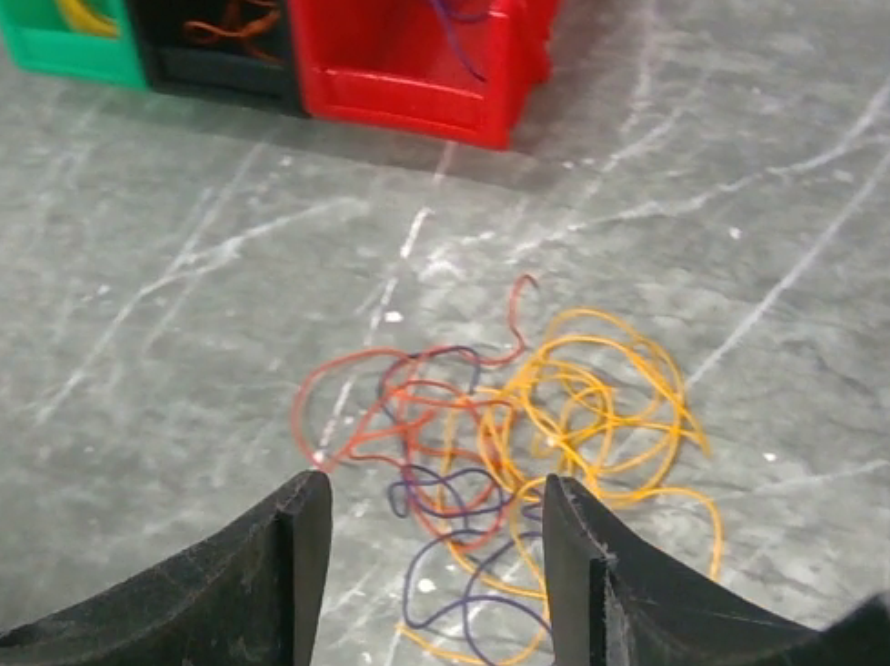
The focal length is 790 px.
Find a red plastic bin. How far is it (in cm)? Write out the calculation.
Location: (357, 64)
Endpoints: (295, 56), (546, 56)
Apparent size = 546 - 295 = 251 px
Real size ~ 13.1 cm
Distance from the camera = focal length * real size / apparent size = 790 * 13.1 / 251 = 41.2 cm
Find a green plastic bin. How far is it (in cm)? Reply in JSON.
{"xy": [51, 50], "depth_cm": 50.4}
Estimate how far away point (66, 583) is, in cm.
46.0
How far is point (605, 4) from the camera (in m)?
0.427
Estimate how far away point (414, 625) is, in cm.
38.7
